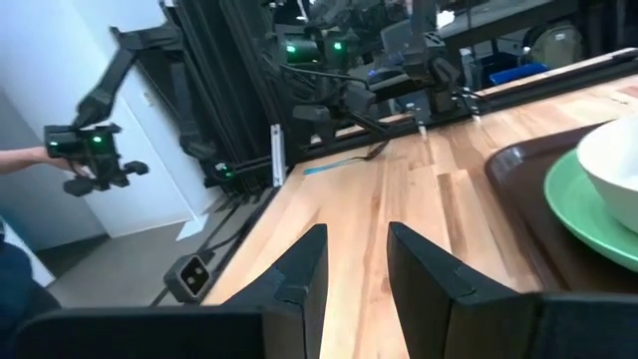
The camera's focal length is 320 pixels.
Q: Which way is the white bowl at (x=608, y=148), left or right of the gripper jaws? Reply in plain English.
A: Right for the white bowl at (x=608, y=148).
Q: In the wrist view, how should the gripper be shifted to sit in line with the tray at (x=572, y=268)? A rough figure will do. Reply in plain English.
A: Roughly 0.20 metres to the right and 0.11 metres down.
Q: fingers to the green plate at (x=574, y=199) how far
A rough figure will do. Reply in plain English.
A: roughly 0.31 metres
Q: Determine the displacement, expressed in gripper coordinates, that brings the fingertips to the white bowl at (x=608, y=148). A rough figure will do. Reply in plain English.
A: In the gripper frame, the offset from the fingertips to the white bowl at (x=608, y=148) is 0.26 metres to the right, 0.02 metres down and 0.20 metres forward.
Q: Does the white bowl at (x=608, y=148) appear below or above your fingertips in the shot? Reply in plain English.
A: In the shot, the white bowl at (x=608, y=148) is above the fingertips.
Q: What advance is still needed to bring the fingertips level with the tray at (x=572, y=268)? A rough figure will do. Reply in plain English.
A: About 0.13 metres.
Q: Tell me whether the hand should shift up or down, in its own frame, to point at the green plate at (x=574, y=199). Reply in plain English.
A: In the gripper's frame, the vertical direction toward the green plate at (x=574, y=199) is down.
